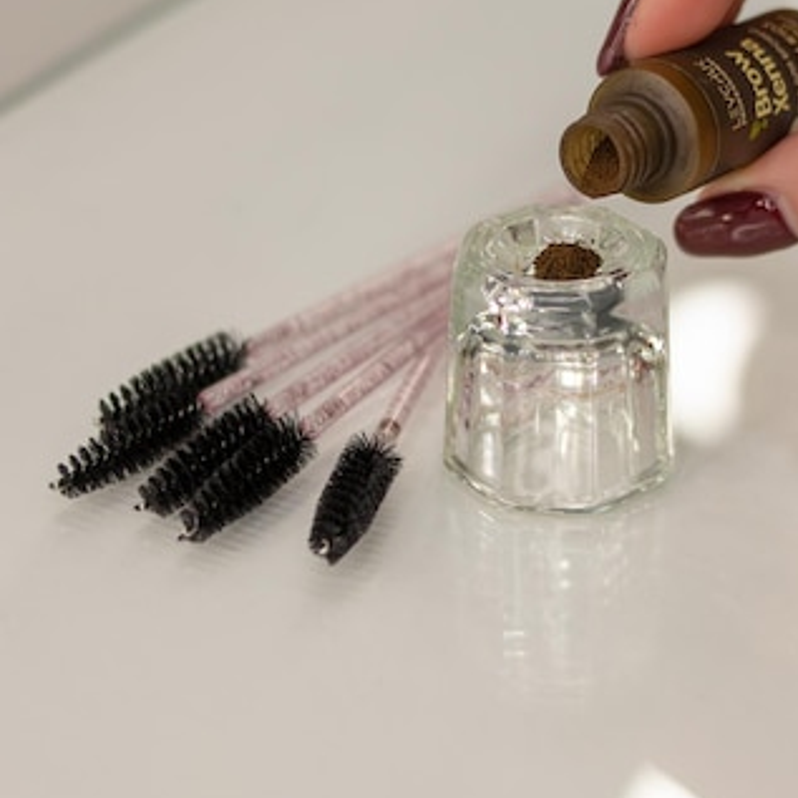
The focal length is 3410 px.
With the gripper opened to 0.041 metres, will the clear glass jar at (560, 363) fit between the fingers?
Yes.
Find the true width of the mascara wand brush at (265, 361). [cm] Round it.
About 1 centimetre.
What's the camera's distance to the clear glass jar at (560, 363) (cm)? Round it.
About 44 centimetres from the camera.
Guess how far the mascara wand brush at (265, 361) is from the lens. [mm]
Close to 457 millimetres.
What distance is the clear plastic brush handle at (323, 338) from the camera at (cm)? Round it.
It's roughly 46 centimetres from the lens.
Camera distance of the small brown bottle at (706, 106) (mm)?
Depth: 440 millimetres.
